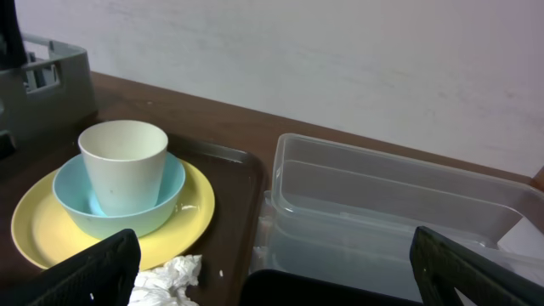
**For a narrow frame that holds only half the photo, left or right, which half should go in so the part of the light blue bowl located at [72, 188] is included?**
Left

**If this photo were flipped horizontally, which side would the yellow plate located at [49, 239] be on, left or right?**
Right

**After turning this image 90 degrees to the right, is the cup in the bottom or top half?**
Top

